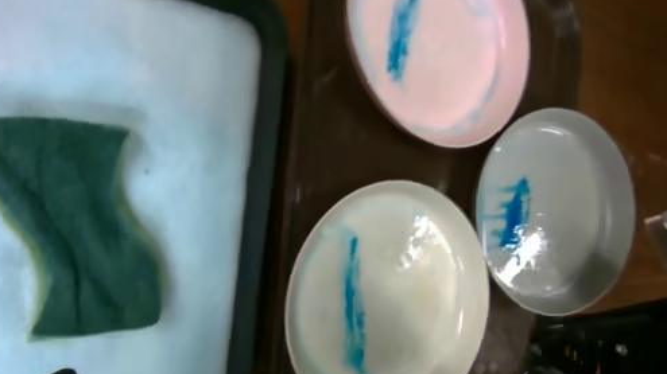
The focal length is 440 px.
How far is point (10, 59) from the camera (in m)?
0.226
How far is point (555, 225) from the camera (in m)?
0.417
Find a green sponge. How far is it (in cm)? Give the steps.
Pixel: (73, 226)
Edges: (48, 119), (100, 333)
Apparent span = √((100 - 48)² + (333 - 119)²) = 220 px
True span ≈ 11.4 cm
Distance = focal length × true span / apparent span = 440 × 11.4 / 220 = 22.8 cm
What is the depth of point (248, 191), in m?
0.280
